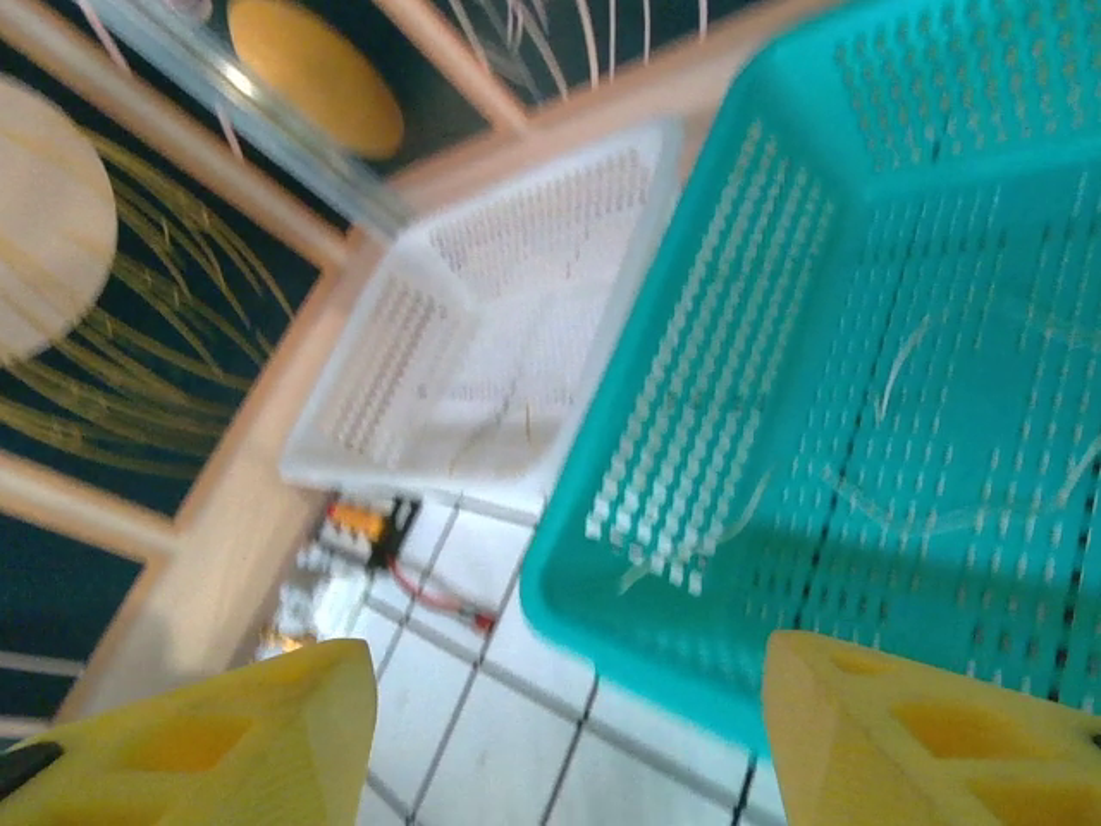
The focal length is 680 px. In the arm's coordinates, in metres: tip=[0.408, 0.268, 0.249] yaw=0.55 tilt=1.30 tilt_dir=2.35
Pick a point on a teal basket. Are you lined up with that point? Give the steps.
Teal basket: pixel (838, 439)
Going straight down, the gripper lands: below the image
Offset right in the image ≈ 0.004 m
Offset up in the image ≈ 0.191 m
Image right, in the arm's axes = (cos(yaw), sin(yaw)) = (cos(0.55), sin(0.55)) = (0.853, 0.523)
Image up, in the arm's axes = (-sin(yaw), cos(yaw)) = (-0.523, 0.853)
Move = offset right × image right + offset up × image up = 0.004 × (0.853, 0.523) + 0.191 × (-0.523, 0.853) = (-0.096, 0.165) m
Goal = tip + move = (0.408, 0.268) + (-0.096, 0.165) = (0.312, 0.433) m
Length of the move = √((-0.096)² + 0.165²) = 0.191 m
Lined up (within 0.02 m)? 0.191 ≥ 0.02, so no
